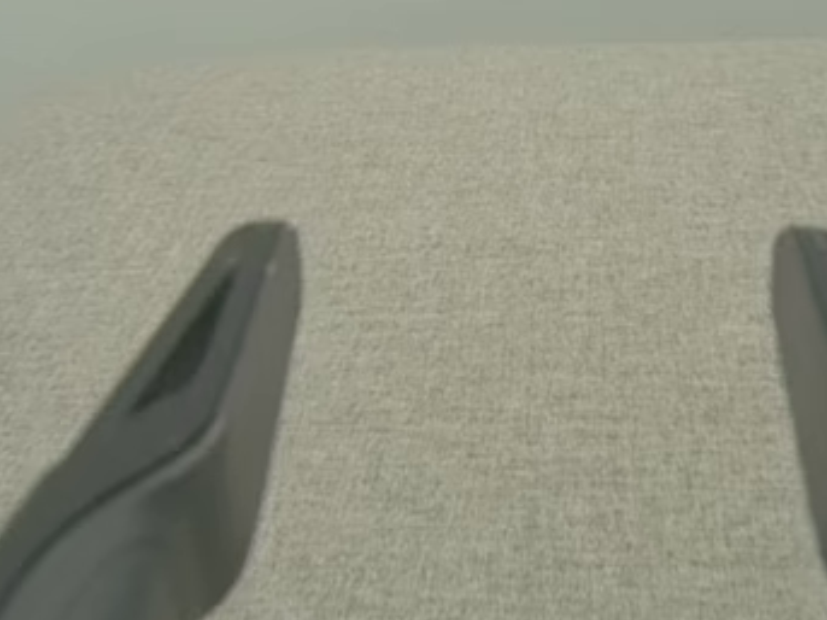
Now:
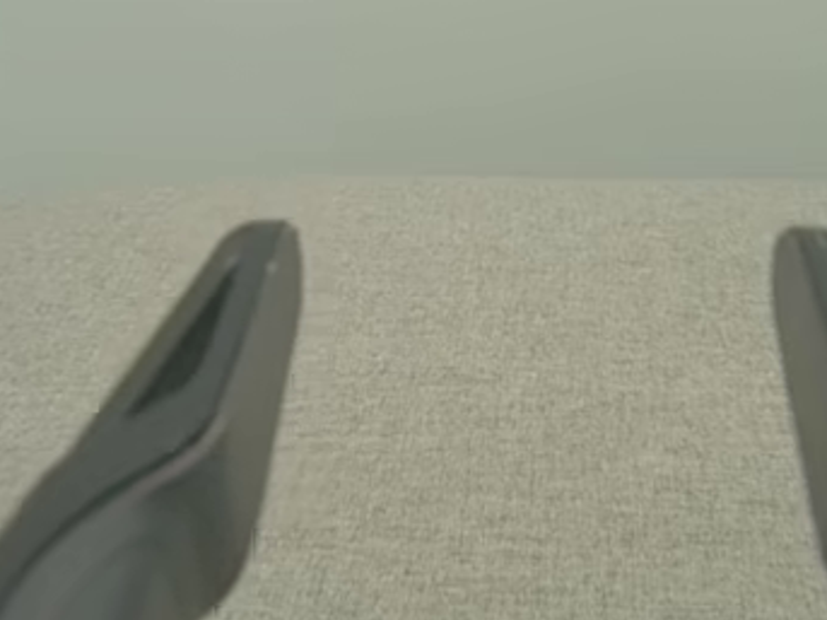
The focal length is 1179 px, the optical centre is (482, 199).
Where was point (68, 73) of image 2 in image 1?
out of view
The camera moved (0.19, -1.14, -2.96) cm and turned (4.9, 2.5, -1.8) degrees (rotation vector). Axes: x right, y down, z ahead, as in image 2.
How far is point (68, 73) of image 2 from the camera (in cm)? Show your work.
Match in image 1: out of view, so can't triangulate
Depth ≈ 78.4 cm
